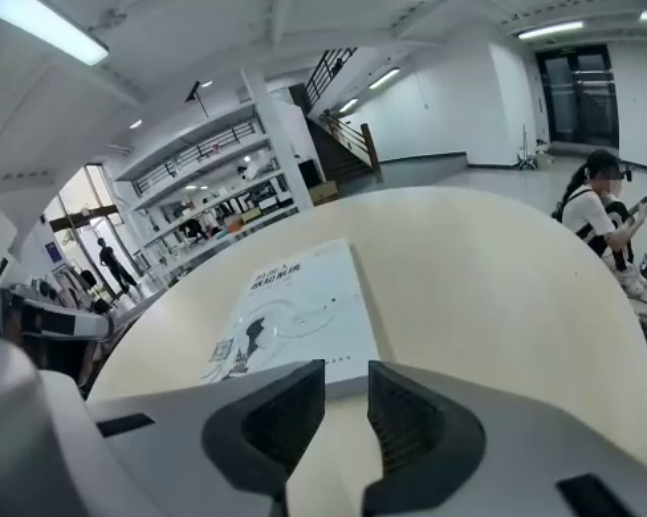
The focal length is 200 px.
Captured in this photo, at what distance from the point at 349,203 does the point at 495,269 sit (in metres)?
0.497

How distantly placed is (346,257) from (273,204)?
2245 millimetres

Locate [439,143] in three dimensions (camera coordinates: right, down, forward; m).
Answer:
(2.666, -2.752, 3.872)

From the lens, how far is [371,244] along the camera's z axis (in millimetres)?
301

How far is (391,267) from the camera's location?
0.751ft

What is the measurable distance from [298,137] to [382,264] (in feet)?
15.471

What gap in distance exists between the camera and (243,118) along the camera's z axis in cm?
224.3

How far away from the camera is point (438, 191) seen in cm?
42.3

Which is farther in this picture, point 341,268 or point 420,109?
point 420,109

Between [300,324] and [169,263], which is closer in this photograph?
[300,324]

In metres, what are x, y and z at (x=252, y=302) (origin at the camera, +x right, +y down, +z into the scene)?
(-0.098, 0.060, 0.265)

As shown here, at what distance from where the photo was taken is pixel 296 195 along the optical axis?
8.832 feet

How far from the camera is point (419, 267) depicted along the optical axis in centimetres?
20.8

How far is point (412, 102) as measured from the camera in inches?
150.49

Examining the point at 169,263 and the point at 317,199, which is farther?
the point at 317,199

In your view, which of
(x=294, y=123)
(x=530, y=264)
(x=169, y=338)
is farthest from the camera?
(x=294, y=123)

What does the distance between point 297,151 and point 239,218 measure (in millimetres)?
2619

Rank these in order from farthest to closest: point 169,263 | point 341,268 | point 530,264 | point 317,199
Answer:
point 317,199 → point 169,263 → point 341,268 → point 530,264

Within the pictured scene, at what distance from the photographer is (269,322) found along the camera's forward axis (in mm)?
211

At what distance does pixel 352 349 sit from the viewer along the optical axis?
0.463 ft

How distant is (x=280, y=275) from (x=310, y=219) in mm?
337

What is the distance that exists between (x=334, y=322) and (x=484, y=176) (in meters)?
4.162

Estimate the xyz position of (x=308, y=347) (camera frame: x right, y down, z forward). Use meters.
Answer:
(-0.014, 0.075, 0.160)
